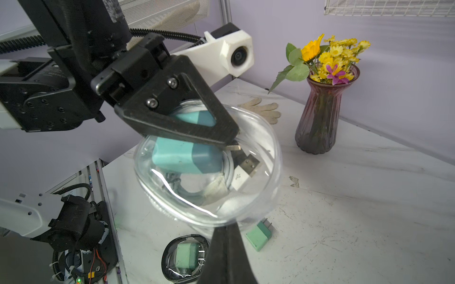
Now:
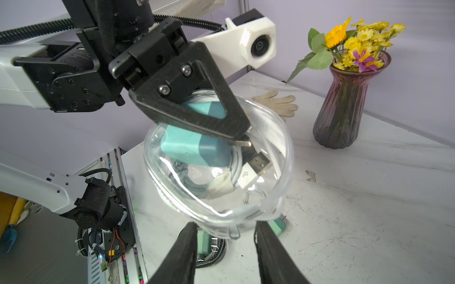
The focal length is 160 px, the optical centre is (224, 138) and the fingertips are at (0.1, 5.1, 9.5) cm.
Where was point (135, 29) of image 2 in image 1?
[111, 45]
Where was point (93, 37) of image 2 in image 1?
[67, 55]
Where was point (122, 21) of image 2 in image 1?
[96, 38]
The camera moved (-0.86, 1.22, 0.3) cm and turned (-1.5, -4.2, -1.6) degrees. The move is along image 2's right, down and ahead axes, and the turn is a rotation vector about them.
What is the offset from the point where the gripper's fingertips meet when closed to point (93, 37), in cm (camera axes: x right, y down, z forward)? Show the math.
In image 1: (67, 55)
Lens distortion: small
Corrected for the turn = (67, 55) rotated by (1.5, 4.2, 1.6) degrees = (89, 51)
Disparity in y = 51 − 37 = 14 px
Pixels from centre = 51 − 138 = -87 px
Depth = (focal length × move down − pixels from centre × move ahead) ÷ disparity = (160 × 1.22 − (-87) × 0.3) ÷ 14 = (195.2 − (-26.1)) ÷ 14 = 221.3 ÷ 14 = 15.8 cm
Right of the camera ≈ -13.0 cm
Down from the camera ≈ -9.4 cm
From the fingertips = (right, down, depth) − fingertips = (-13.0, -9.4, 15.8) − (0.1, 5.1, 9.5) = (-13.1, -14.5, 6.3) cm
Between the fingers? no
